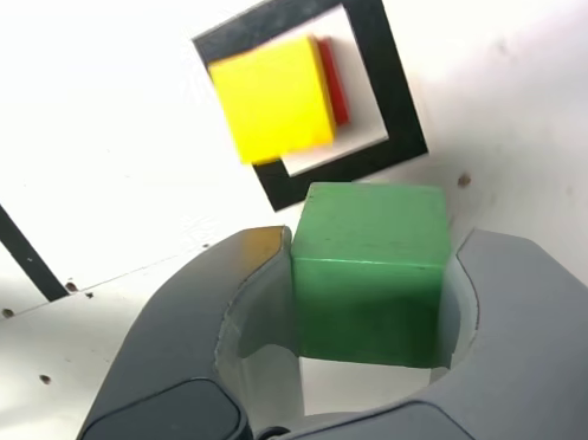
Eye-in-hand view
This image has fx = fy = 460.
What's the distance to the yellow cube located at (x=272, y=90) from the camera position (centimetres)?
17.8
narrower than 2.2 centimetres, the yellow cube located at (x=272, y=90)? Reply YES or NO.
NO
